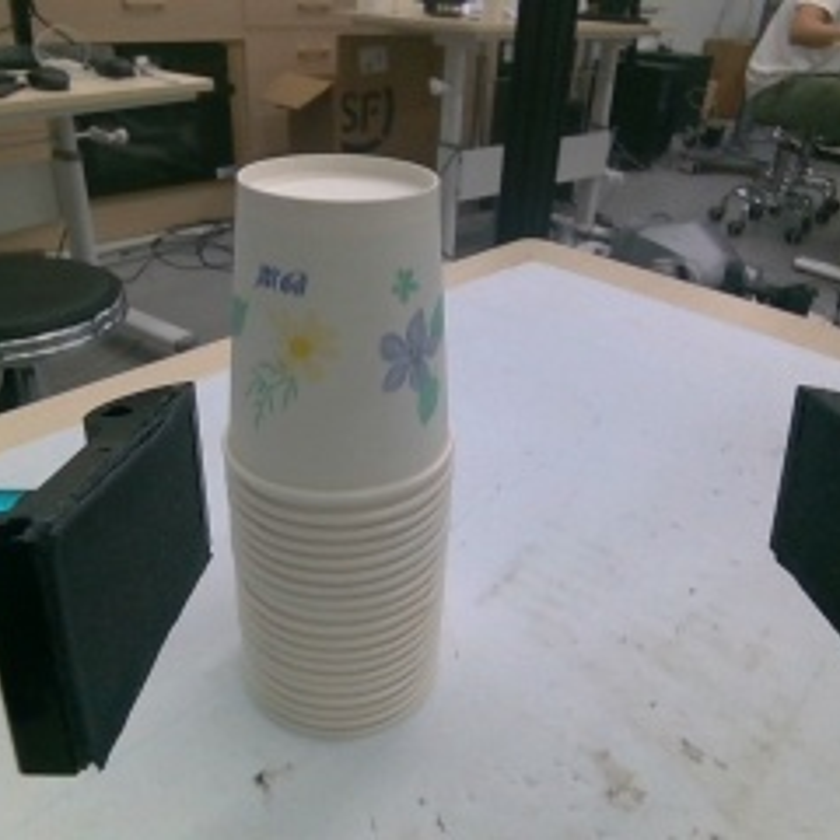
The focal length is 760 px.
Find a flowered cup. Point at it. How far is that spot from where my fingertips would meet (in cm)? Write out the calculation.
Where the fingertips would meet: pixel (488, 469), depth ≈ 11.4 cm
Flowered cup: pixel (337, 421), depth ≈ 20.1 cm
Forward = object depth - fingertip depth = 20.1 - 11.4 = 8.7 cm
Right of the fingertips ≈ -3.2 cm
Down from the fingertips ≈ -0.7 cm
Straight-line distance = √(forward² + right² + down²) = √(8.7² + (-3.2)² + (-0.7)²) = 9.3 cm
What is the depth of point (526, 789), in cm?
24.7
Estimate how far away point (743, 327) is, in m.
0.614
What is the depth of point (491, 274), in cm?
65.9
